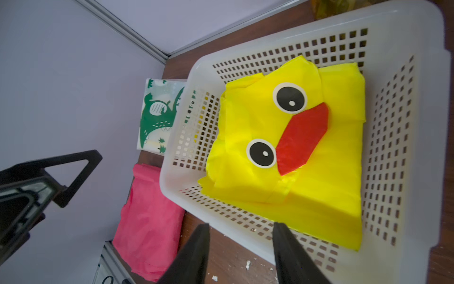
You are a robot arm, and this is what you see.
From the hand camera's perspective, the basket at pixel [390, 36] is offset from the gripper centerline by one hundred seven millimetres up.
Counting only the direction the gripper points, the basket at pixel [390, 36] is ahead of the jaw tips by one hundred thirty-three millimetres.
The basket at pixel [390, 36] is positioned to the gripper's right.
